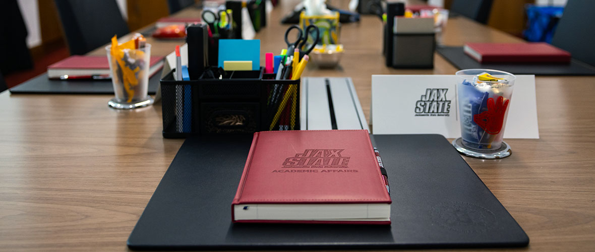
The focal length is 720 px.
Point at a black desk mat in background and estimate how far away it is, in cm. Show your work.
Location: (74, 85)
Edges: (10, 89), (158, 84)
Apparent span = sqrt((158 - 10)^2 + (89 - 84)^2) = 148 px
Real span ≈ 30.6 cm
Distance = focal length * real span / apparent span = 720 * 30.6 / 148 = 148.9 cm
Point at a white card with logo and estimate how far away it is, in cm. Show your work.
Location: (442, 106)
Edges: (372, 102), (536, 110)
Apparent span = sqrt((536 - 372)^2 + (110 - 102)^2) = 164 px
Real span ≈ 27.3 cm
Distance = focal length * real span / apparent span = 720 * 27.3 / 164 = 119.9 cm
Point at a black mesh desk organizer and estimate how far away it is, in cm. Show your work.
Location: (228, 105)
Edges: (162, 108), (298, 101)
Apparent span = sqrt((298 - 162)^2 + (108 - 101)^2) = 136 px
Real span ≈ 22.2 cm
Distance = focal length * real span / apparent span = 720 * 22.2 / 136 = 117.5 cm
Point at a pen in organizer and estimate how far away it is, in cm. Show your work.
Location: (179, 92)
Edges: (178, 46), (179, 132)
Apparent span = sqrt((179 - 178)^2 + (132 - 46)^2) = 86 px
Real span ≈ 14.1 cm
Distance = focal length * real span / apparent span = 720 * 14.1 / 86 = 118.0 cm
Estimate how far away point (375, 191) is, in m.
0.908
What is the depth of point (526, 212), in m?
0.941
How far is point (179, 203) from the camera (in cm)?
94.9
